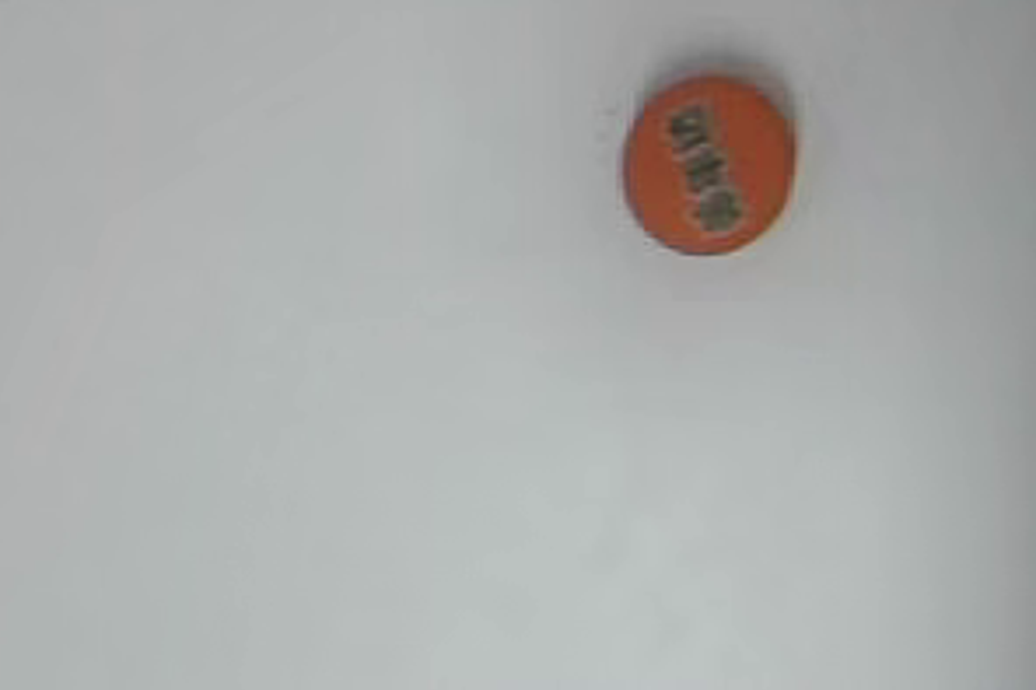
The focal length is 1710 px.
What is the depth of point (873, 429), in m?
0.29
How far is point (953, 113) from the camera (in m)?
0.28
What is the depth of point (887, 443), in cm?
29.6
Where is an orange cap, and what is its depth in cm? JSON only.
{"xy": [708, 166], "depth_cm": 27.4}
